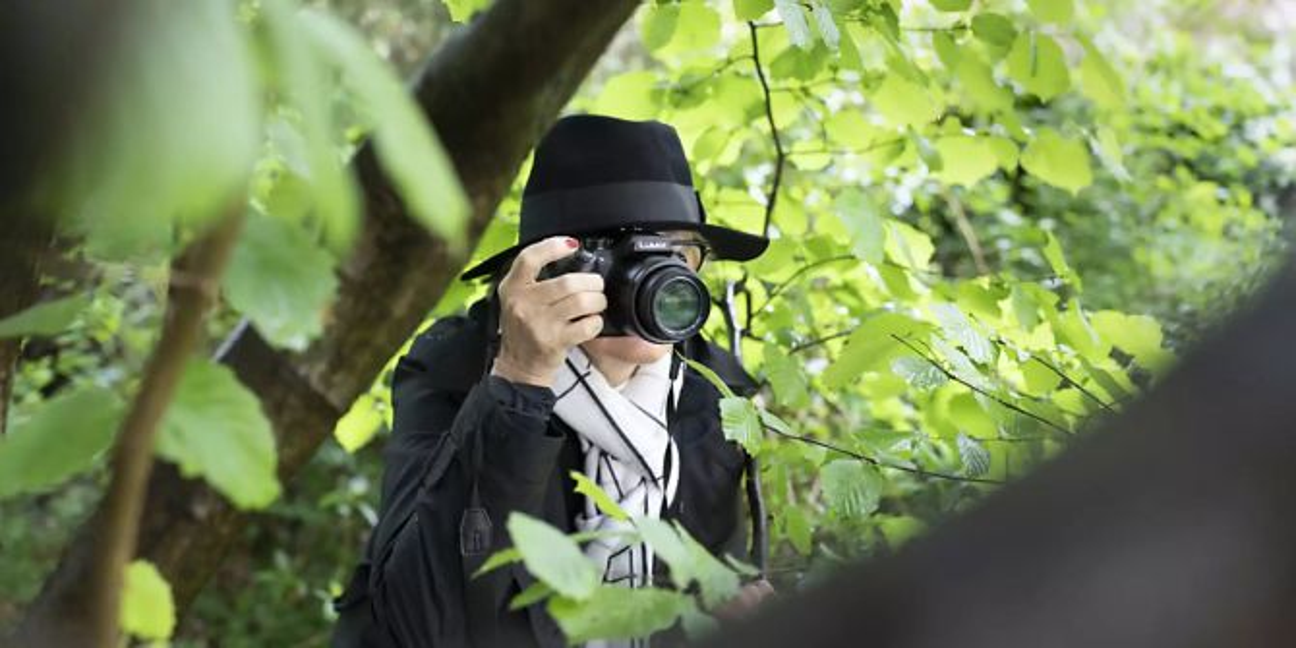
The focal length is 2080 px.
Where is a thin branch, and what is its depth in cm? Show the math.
Pixel: (879, 461)
Opposite edges: (765, 426), (1002, 482)
Size in the image = sqrt((1002 - 765)^2 + (482 - 426)^2) = 244 px
Actual size: about 22.4 cm
Depth = focal length * actual size / size in the image = 2080 * 22.4 / 244 = 191.0 cm
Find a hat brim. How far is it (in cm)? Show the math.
Pixel: (710, 235)
Opposite edges: (459, 277), (765, 238)
Size in the image = sqrt((765 - 459)^2 + (277 - 238)^2) = 308 px
Actual size: about 34.2 cm
Depth = focal length * actual size / size in the image = 2080 * 34.2 / 308 = 231.0 cm
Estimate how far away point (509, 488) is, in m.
2.044
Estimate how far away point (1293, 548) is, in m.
1.080
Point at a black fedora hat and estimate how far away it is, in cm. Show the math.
Pixel: (614, 188)
Opposite edges: (529, 180), (768, 242)
Size in the image = sqrt((768 - 529)^2 + (242 - 180)^2) = 247 px
Actual size: about 27.0 cm
Depth = focal length * actual size / size in the image = 2080 * 27.0 / 247 = 227.4 cm
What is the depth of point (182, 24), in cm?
109.1
